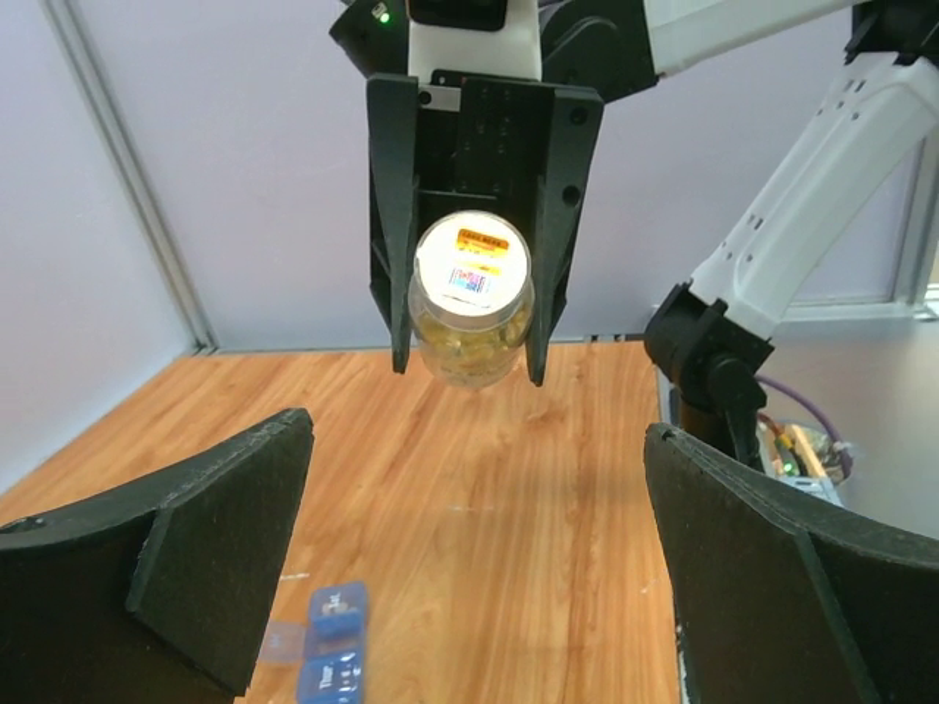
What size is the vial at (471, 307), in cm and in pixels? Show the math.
True size ≈ 6.8 cm
Edge pixels: (471, 211), (471, 387)
Size in pixels = 387 - 211 = 176 px
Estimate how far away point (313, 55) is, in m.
0.711
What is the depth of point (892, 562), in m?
0.061
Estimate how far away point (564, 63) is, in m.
0.297
